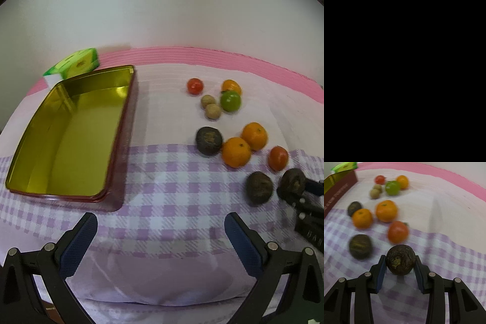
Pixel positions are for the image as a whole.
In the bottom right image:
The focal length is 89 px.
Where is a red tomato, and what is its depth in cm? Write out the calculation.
Position in the image: (398, 232)
Endpoints: (393, 244), (402, 222)
Size in pixels = sqrt((402 - 393)**2 + (244 - 222)**2) = 24 px
Actual size ~ 3.4 cm
Distance from the camera = focal length * actual size / size in pixels = 89 * 3.4 / 24 = 12.6 cm
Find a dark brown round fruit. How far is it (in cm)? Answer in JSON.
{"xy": [400, 261], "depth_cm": 10.1}
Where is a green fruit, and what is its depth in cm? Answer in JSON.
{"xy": [392, 187], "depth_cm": 17.6}
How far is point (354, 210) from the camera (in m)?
0.152
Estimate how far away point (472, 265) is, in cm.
11.6
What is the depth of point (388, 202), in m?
0.143
